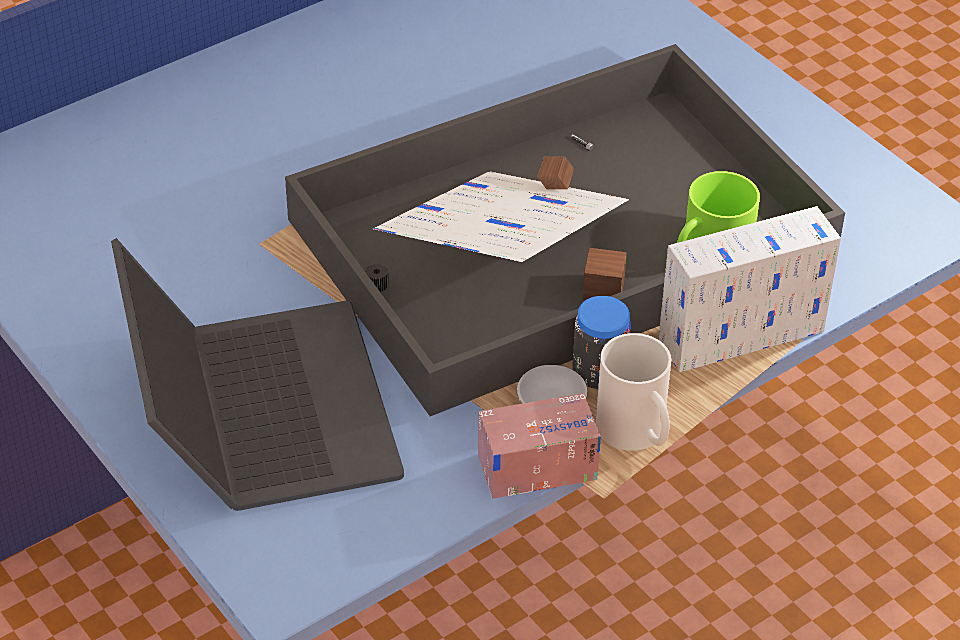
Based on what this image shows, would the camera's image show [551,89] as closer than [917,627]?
Yes

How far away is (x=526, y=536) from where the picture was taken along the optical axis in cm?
343.7

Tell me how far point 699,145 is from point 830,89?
1519 millimetres

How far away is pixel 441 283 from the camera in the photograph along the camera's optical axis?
265.0 centimetres

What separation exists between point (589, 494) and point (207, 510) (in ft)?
4.03

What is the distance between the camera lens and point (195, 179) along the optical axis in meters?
2.79

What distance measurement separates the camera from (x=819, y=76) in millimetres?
4320

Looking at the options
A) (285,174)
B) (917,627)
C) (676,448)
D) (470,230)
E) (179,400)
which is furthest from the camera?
(676,448)

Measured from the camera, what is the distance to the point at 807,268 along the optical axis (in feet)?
8.21

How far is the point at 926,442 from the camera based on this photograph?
3597 millimetres

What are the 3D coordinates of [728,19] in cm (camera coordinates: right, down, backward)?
(53.4, -64.5, -445.7)

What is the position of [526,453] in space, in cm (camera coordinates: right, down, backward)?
(5.3, 15.2, -235.7)

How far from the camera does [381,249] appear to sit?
8.839 feet

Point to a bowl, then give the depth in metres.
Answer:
(549, 383), 2.523 metres

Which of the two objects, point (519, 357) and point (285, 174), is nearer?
point (519, 357)

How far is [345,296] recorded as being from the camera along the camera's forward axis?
2628mm

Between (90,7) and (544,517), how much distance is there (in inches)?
46.43

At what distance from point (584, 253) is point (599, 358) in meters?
0.25

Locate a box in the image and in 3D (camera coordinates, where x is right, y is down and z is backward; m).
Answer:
[538,445], at (0.066, 0.143, -2.358)
